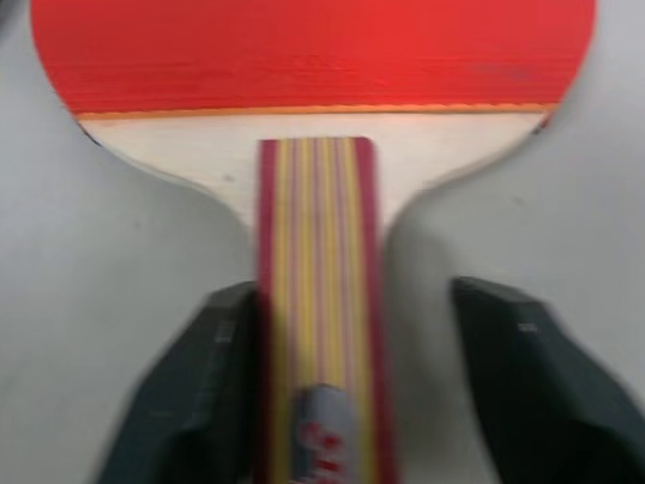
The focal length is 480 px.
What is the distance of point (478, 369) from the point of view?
0.293ft

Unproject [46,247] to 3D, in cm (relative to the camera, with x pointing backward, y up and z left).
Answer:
(-10.9, -0.1, 6.6)

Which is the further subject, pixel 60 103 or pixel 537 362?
pixel 60 103

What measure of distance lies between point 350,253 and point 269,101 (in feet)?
0.149

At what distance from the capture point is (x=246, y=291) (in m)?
0.090

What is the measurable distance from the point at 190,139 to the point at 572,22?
0.100 m

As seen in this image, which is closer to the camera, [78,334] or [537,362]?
[537,362]

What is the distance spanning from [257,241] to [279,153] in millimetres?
21

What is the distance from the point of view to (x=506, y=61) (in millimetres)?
117

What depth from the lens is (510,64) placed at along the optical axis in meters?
0.117

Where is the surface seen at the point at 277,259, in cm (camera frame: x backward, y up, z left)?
(-9.4, -0.4, 0.9)

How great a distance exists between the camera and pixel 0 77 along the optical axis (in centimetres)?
12.4

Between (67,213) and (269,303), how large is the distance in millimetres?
60

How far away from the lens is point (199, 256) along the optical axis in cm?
10.8

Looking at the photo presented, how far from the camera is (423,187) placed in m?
0.108

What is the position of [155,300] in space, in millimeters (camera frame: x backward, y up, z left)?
(-105, -13, 38)

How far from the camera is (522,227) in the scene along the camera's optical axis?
116 mm

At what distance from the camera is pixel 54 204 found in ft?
0.369

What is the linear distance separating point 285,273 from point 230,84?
0.171 feet
